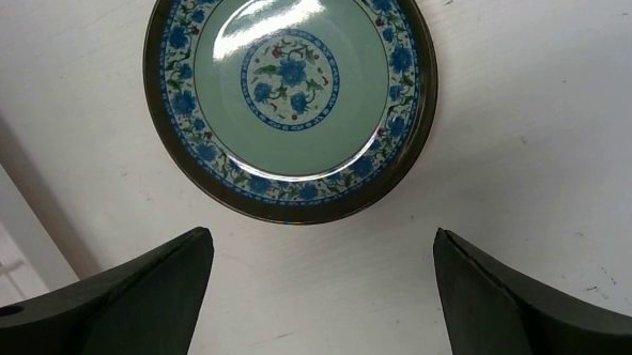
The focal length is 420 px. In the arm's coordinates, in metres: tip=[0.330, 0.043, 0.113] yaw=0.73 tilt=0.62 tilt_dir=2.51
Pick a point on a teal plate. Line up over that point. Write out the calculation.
Teal plate: at (291, 68)
Where the gripper would land: (352, 178)
Error right in the image: about -0.035 m
Error up in the image: about 0.058 m
Image right, in the arm's axes = (cos(yaw), sin(yaw)) = (cos(0.73), sin(0.73)) = (0.745, 0.667)
Image up, in the arm's axes = (-sin(yaw), cos(yaw)) = (-0.667, 0.745)
Move = error right * image right + error up * image up = -0.035 * (0.745, 0.667) + 0.058 * (-0.667, 0.745) = (-0.065, 0.020) m
Target = tip + move = (0.330, 0.043) + (-0.065, 0.020) = (0.265, 0.063) m
Distance to move = sqrt((-0.065)^2 + 0.020^2) = 0.068 m
Lined up to begin with (within 0.02 m)? 0.068 >= 0.02, so no
